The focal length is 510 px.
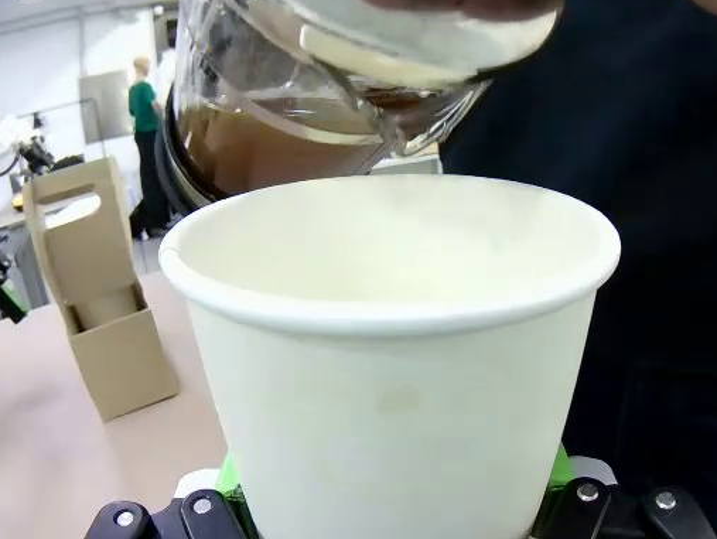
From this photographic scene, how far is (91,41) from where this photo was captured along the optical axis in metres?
5.132

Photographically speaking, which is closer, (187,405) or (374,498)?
(374,498)

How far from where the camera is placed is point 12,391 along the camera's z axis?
490 millimetres

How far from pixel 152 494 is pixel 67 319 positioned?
0.688 feet

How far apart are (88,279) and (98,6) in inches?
238.93

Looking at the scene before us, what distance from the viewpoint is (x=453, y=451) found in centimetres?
7.5

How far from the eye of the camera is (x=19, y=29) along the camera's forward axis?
4.540 m

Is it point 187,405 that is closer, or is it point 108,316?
point 187,405

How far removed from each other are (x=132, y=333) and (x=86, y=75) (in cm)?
611.6

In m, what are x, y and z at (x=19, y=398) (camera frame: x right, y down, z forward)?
(-0.379, 0.139, 0.473)

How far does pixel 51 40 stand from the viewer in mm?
4828

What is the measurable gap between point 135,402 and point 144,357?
47 mm

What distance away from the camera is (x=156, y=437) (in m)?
0.401

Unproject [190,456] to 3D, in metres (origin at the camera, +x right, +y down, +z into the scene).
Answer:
(-0.135, 0.147, 0.376)

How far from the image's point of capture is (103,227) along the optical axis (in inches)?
18.75

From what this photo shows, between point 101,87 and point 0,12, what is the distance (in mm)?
1684

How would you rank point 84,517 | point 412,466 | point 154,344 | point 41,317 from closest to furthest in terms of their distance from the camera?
point 412,466 → point 84,517 → point 154,344 → point 41,317

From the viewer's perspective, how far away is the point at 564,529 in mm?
91

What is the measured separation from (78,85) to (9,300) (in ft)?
19.765

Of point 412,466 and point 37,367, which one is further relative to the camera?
point 37,367

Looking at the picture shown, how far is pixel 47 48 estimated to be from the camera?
4.826 metres

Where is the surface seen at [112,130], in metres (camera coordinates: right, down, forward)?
(-2.949, -1.676, 5.550)

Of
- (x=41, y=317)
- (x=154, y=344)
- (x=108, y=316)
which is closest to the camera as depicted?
(x=154, y=344)
